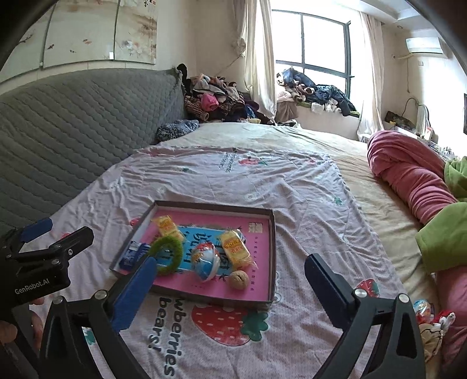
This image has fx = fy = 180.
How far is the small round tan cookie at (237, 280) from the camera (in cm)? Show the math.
True span: about 3.3 cm
Endpoints: (228, 280), (249, 280)
Apparent span = 249 - 228 = 21 px
Depth = focal length * true span / apparent span = 180 * 3.3 / 21 = 28.3 cm
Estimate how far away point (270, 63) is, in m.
1.76
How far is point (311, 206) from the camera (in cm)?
45.0
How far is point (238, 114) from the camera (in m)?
1.67
